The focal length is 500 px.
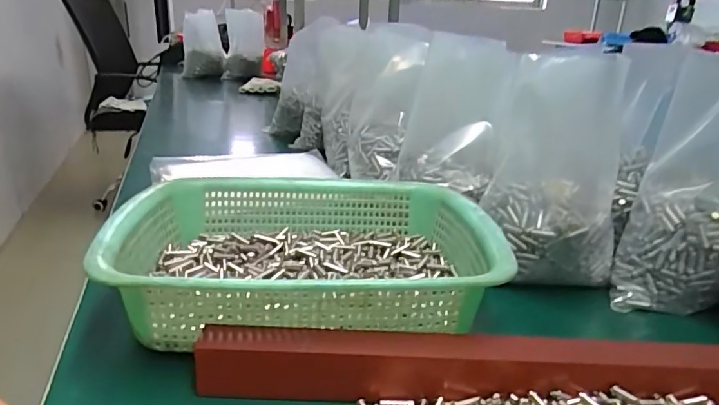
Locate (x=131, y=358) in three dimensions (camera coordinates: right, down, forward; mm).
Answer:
(-155, 106, 338)

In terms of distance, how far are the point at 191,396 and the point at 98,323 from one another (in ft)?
0.27

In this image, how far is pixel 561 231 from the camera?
43.5 centimetres

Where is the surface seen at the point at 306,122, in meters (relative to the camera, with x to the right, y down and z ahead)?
(-0.096, -0.146, 0.905)

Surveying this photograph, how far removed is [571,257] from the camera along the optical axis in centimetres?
45.1

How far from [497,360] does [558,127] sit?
0.24m

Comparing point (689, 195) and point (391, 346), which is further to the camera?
point (689, 195)

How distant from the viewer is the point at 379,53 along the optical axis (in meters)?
0.76

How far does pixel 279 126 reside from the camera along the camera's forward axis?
1.00 meters

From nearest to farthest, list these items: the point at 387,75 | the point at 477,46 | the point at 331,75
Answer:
the point at 477,46 < the point at 387,75 < the point at 331,75

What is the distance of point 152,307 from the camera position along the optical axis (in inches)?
12.66

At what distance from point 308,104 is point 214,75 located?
928 millimetres

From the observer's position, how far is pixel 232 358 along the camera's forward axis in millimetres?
311

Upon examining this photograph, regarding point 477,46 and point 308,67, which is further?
point 308,67

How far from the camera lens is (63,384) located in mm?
328

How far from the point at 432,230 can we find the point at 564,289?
137 mm

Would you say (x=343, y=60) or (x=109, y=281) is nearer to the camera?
(x=109, y=281)

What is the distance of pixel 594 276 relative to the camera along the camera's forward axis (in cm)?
47.5

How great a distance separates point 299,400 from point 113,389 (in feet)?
0.40

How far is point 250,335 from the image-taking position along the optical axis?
1.068 ft

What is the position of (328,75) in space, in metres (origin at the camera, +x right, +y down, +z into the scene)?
(-0.056, -0.227, 0.894)

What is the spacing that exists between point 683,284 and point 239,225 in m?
0.42

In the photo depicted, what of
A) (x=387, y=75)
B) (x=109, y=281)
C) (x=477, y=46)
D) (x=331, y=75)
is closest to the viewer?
(x=109, y=281)
